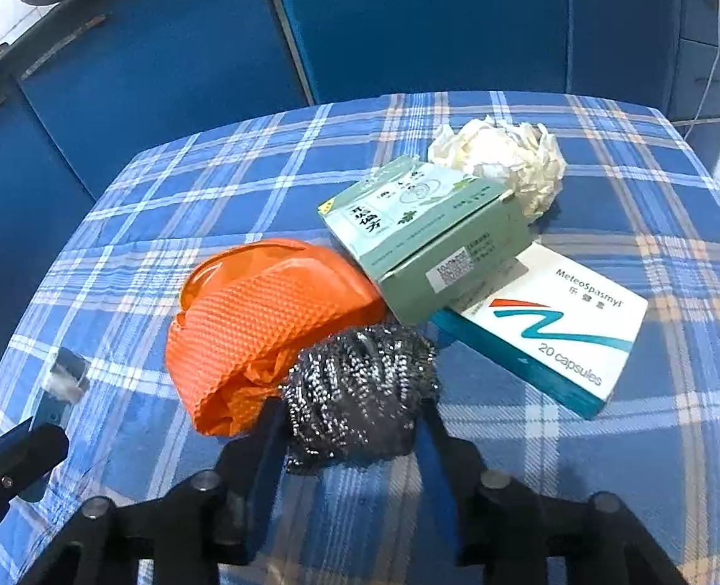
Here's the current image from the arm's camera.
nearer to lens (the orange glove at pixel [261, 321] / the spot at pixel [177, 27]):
the orange glove at pixel [261, 321]
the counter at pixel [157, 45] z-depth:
37.0 cm
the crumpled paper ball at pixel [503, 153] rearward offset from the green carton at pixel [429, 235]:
3.2 cm
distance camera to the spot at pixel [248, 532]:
6.1 cm
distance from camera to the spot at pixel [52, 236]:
49.5 cm
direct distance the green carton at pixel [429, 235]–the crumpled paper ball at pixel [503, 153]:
6.7 cm
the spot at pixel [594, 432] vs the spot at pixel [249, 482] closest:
the spot at pixel [249, 482]
